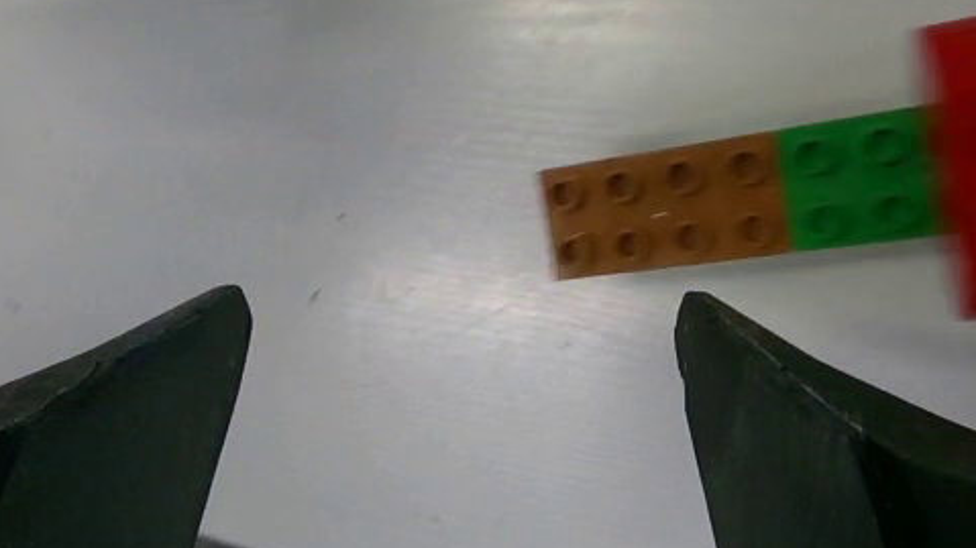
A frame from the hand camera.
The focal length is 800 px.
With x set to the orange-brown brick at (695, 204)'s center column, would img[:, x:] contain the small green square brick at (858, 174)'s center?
yes

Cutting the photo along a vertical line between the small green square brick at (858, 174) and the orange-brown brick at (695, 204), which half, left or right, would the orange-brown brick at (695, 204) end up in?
left

